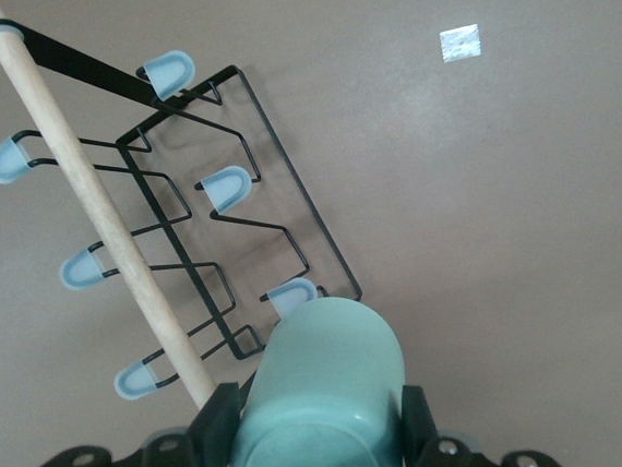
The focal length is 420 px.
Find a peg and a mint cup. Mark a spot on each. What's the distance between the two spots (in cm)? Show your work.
Peg: at (288, 296), depth ~ 25.3 cm
Mint cup: at (318, 424), depth ~ 12.9 cm
Offset in the image plane ~ 3.8 cm
Depth offset = 25.3 - 12.9 = 12.4 cm
Total distance = sqrt(offset in the image plane**2 + depth offset**2) = sqrt(3.8**2 + 12.4**2) = 13.0 cm
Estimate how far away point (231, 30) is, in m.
0.360
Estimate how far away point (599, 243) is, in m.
0.347
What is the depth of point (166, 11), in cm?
36.4
